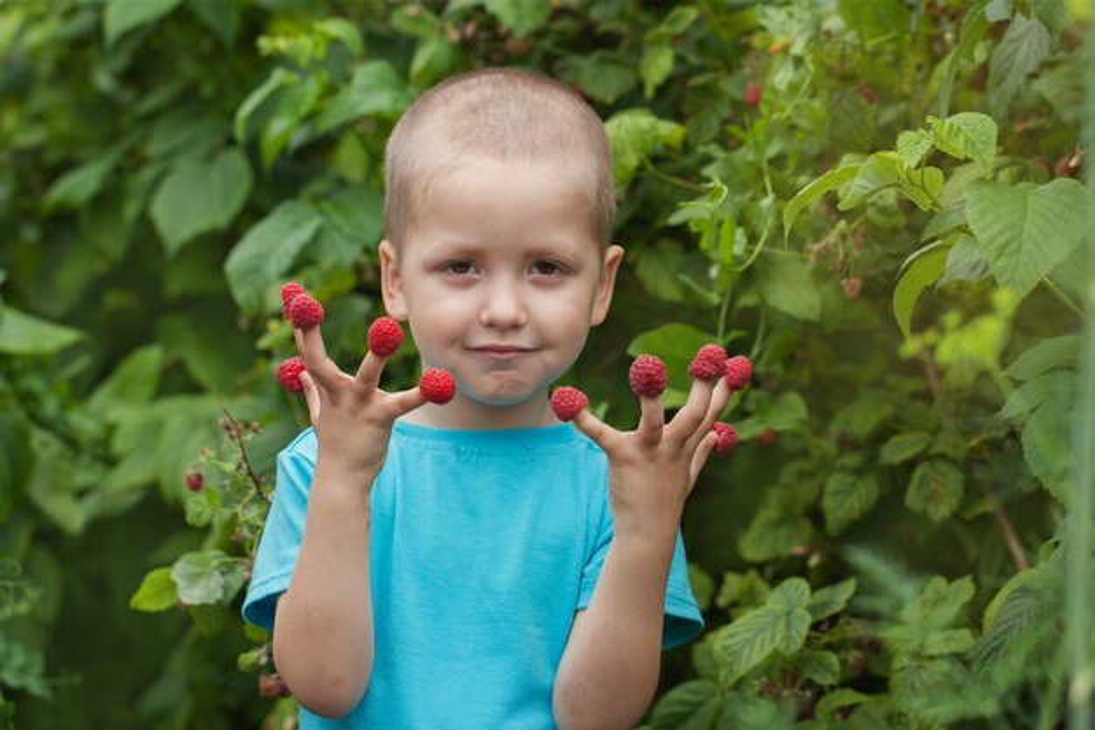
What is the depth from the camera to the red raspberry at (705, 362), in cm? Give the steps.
Edge pixels: (688, 366), (726, 366)
Physical size across the line of sight ≈ 2.1 cm
Size in pixels = 726 - 688 = 38 px
Focal length ≈ 2820 px
Distance from the camera = focal length * physical size / size in pixels = 2820 * 2.1 / 38 = 155.8 cm
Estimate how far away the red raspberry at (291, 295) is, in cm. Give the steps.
Edge pixels: (303, 286), (284, 318)
Physical size across the line of sight ≈ 2.0 cm
Size in pixels = sqrt((303 - 284)^2 + (318 - 286)^2) = 37 px
Distance from the camera = focal length * physical size / size in pixels = 2820 * 2.0 / 37 = 152.4 cm
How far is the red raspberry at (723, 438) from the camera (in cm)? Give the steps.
Edge pixels: (722, 421), (722, 455)
Physical size across the line of sight ≈ 1.9 cm
Size in pixels = 455 - 421 = 34 px
Distance from the camera = focal length * physical size / size in pixels = 2820 * 1.9 / 34 = 157.6 cm
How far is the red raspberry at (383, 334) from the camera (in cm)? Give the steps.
Edge pixels: (385, 316), (385, 358)
Physical size across the line of sight ≈ 2.2 cm
Size in pixels = 358 - 316 = 42 px
Distance from the camera = focal length * physical size / size in pixels = 2820 * 2.2 / 42 = 147.7 cm
